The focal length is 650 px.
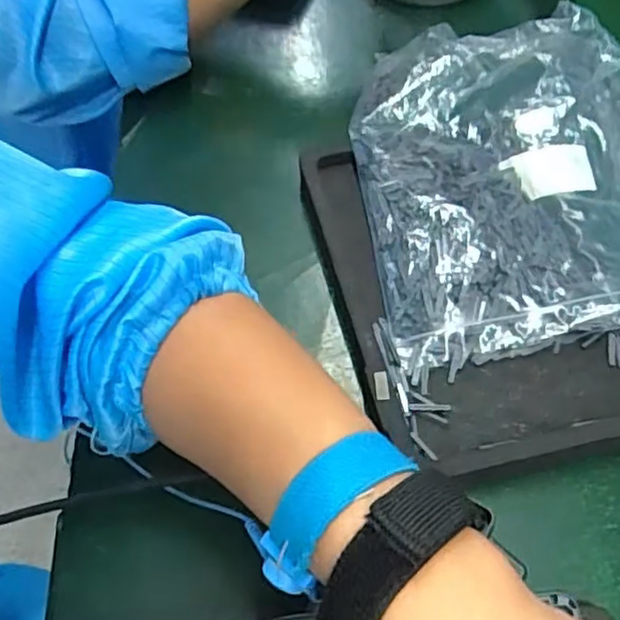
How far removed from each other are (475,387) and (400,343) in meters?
0.046

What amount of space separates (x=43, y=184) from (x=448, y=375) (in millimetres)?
213

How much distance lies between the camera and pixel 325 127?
22.07 inches

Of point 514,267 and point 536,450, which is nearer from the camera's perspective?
point 536,450

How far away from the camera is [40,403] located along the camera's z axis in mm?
255

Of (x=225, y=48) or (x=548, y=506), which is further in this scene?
(x=225, y=48)

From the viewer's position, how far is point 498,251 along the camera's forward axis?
0.369m

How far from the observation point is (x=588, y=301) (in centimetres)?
34.5

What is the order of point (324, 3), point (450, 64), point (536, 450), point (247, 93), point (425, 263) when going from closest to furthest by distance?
point (536, 450) → point (425, 263) → point (450, 64) → point (247, 93) → point (324, 3)

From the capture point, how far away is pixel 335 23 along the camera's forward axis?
580 mm

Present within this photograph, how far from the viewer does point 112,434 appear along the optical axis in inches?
10.50

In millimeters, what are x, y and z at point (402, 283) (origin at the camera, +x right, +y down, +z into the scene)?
(54, -15, 372)

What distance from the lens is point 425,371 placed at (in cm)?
34.3

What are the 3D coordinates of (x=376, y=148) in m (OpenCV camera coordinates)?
(0.044, -0.106, 0.432)

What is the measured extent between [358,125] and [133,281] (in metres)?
0.254

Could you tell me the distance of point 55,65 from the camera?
475 mm

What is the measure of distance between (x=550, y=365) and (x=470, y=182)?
5.14 inches

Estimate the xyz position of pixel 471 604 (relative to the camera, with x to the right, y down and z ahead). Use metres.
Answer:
(0.045, 0.083, 0.176)

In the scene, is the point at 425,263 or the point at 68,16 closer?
the point at 425,263

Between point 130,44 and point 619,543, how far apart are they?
44.3 cm

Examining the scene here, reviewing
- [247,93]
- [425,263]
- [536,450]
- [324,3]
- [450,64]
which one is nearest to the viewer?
[536,450]

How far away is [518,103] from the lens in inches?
18.42

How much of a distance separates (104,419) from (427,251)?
0.206 m
